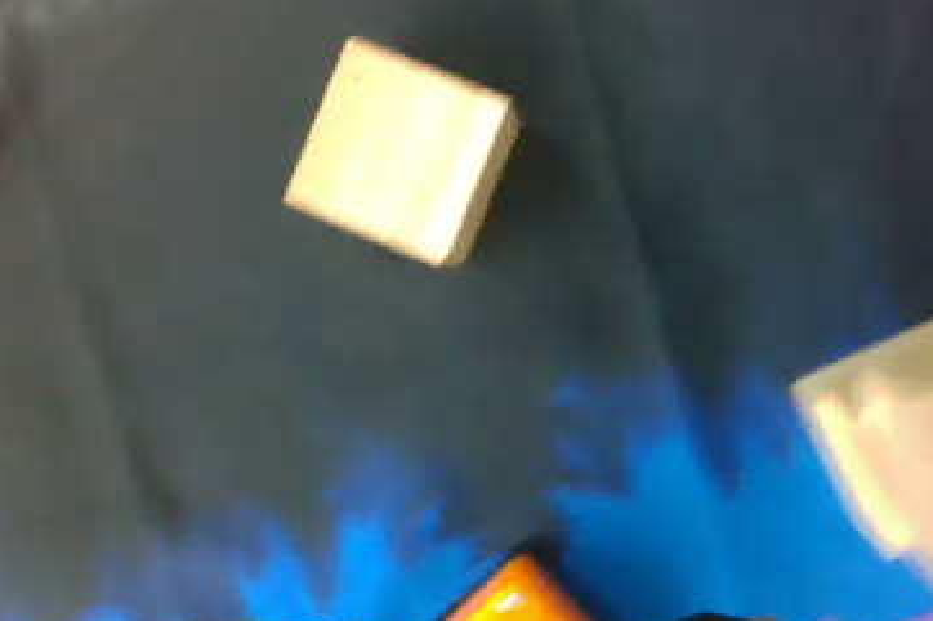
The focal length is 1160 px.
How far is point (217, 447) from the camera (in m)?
0.459
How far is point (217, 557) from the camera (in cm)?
46.1
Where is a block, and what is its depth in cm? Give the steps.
Position in the image: (411, 137)
Edges: (371, 239), (437, 71)
Apparent size = sqrt((437 - 371)**2 + (239 - 71)**2) = 180 px
Real size ~ 6.1 cm
Depth = focal length * real size / apparent size = 1160 * 6.1 / 180 = 39.3 cm
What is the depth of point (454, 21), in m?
0.448
